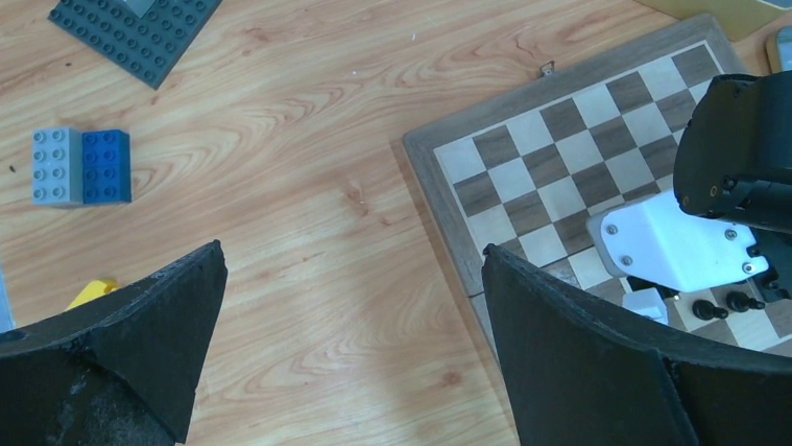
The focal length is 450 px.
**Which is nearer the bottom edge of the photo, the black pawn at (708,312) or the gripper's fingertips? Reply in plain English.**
The black pawn at (708,312) is nearer the bottom of the photo than the gripper's fingertips.

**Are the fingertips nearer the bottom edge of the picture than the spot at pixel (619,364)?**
No.

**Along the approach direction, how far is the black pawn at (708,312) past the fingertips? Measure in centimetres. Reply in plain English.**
The black pawn at (708,312): 6.9 cm.

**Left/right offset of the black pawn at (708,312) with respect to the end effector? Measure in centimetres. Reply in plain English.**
I'd say 27.1 cm to the right.

